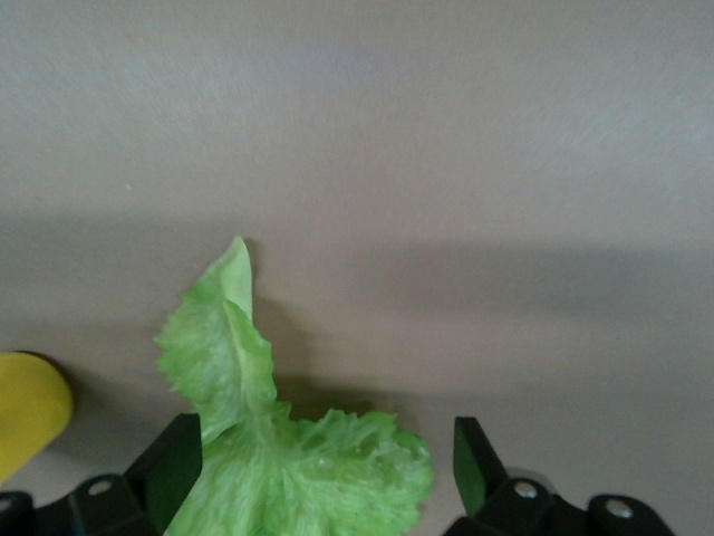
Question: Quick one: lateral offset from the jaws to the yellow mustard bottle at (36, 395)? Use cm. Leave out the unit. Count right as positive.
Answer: -12.2

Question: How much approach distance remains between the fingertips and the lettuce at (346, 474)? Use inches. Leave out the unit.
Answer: 1.0

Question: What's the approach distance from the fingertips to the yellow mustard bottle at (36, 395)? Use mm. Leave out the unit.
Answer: 14

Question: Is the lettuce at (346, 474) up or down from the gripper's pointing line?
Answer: down

